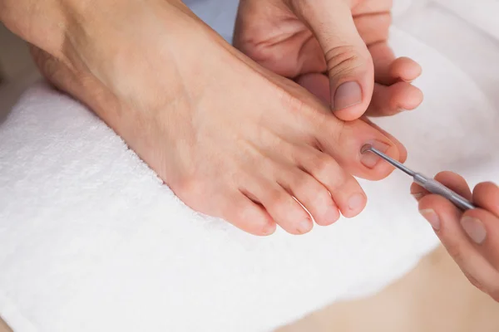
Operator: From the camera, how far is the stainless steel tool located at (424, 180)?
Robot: about 369 mm
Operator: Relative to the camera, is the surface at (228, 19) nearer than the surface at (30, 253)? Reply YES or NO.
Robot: NO
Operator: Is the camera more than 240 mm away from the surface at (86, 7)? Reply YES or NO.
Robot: YES
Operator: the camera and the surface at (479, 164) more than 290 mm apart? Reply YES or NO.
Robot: YES
